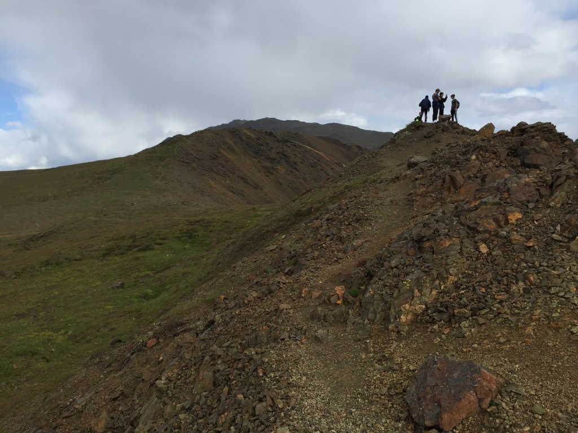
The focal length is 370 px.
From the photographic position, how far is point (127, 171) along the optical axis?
6944cm

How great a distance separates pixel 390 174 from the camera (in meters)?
21.5

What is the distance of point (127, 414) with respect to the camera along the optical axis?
11.2m

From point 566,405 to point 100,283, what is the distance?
32.9 meters

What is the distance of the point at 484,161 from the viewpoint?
16312mm

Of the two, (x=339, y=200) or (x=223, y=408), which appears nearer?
(x=223, y=408)

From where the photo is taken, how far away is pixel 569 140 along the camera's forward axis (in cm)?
1611

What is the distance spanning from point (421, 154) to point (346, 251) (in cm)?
1473

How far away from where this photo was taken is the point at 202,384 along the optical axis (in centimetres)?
1031

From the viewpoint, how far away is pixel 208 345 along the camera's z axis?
11.9m

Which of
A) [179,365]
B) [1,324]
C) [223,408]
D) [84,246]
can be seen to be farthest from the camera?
[84,246]

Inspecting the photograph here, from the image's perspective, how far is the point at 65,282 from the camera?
33031mm

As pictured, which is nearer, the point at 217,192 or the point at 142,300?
the point at 142,300

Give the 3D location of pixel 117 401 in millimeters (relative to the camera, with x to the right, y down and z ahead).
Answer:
(-5561, 5982, 12094)

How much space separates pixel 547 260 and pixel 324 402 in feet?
22.2

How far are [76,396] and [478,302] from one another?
14.4 metres

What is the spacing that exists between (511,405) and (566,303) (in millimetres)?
3124

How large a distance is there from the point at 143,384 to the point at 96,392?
2.83 meters

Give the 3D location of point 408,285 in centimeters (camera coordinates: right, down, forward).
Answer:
(337, 193, 1054)

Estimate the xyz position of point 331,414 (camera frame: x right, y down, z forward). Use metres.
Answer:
(0.90, 4.27, 8.04)

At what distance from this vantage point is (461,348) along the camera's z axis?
861cm

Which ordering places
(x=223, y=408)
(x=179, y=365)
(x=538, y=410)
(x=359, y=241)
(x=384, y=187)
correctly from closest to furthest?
(x=538, y=410) < (x=223, y=408) < (x=179, y=365) < (x=359, y=241) < (x=384, y=187)
